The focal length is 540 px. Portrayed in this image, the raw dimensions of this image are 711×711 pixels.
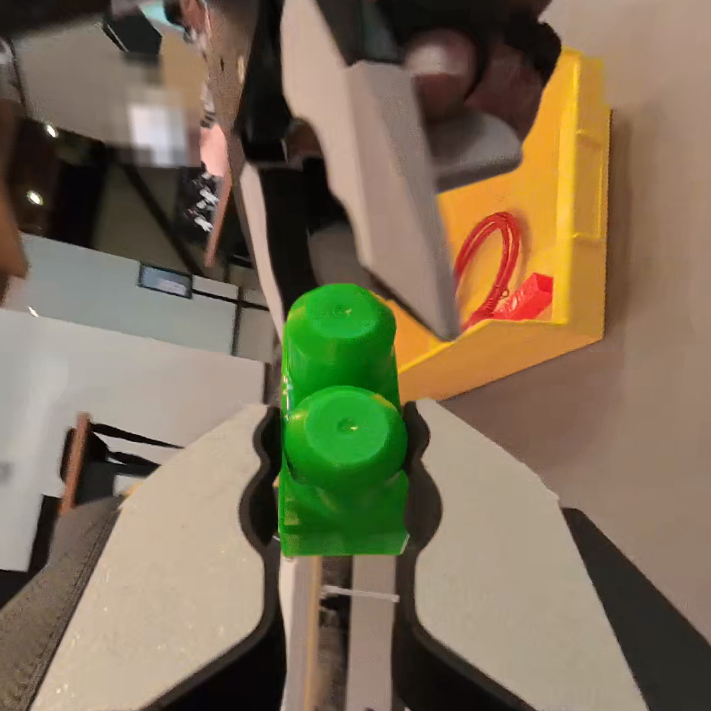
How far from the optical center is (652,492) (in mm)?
325

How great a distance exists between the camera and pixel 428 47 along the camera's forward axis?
6.05 inches

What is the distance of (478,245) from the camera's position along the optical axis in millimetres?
597

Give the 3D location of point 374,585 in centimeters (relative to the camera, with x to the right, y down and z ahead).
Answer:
(2.5, 30.0, 65.0)

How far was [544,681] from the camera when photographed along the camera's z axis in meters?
0.060

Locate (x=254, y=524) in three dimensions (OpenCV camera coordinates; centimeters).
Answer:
(-1.7, 3.0, 8.8)

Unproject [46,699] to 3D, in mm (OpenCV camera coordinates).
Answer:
(-36, 41, 56)

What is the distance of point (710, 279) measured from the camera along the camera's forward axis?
335 mm

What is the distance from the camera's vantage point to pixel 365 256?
0.442 feet

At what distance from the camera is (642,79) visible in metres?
0.438

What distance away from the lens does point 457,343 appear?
0.394m

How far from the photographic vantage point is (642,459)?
34.0 cm

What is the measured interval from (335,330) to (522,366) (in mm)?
367
